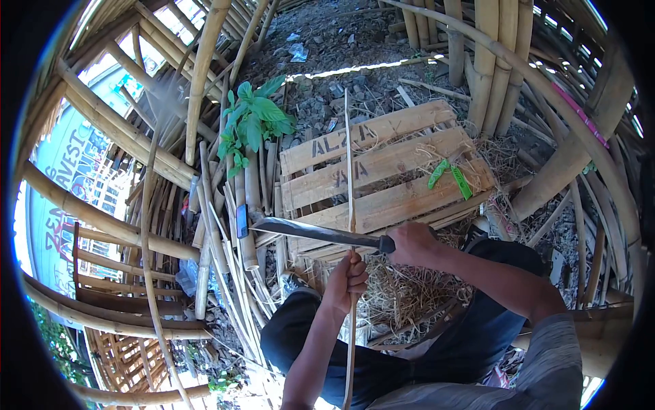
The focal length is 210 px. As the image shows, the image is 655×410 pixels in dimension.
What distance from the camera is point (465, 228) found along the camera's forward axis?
74.5 cm

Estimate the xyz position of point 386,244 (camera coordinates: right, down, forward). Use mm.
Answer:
(103, 86, 404)

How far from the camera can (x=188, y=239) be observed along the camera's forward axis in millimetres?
1266

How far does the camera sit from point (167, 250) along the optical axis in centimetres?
89.7

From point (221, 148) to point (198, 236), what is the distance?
0.555 metres

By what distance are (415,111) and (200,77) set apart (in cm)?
80.5

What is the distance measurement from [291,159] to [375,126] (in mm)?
288

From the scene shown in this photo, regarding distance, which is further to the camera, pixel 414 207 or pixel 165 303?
pixel 165 303

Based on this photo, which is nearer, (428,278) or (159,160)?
(428,278)

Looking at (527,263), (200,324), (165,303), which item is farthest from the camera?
(165,303)

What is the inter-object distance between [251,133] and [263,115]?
0.417 feet

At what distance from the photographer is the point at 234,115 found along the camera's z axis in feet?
3.621

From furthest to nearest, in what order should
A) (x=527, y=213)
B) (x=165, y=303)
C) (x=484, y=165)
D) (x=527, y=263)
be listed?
(x=165, y=303)
(x=527, y=213)
(x=484, y=165)
(x=527, y=263)

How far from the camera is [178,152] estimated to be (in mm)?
1234

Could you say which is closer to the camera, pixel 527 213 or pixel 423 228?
pixel 423 228

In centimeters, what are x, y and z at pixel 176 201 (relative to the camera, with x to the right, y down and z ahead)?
(-127.4, 0.3, 132.6)

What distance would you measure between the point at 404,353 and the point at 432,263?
388 mm

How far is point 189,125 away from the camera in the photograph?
2.648ft

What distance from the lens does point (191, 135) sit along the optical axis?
883mm

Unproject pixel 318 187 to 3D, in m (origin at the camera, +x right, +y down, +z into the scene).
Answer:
(-0.047, -0.041, 0.592)

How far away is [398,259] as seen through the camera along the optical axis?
0.391 m

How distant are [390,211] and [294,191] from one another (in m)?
0.281

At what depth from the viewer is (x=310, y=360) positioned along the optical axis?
31.2 cm
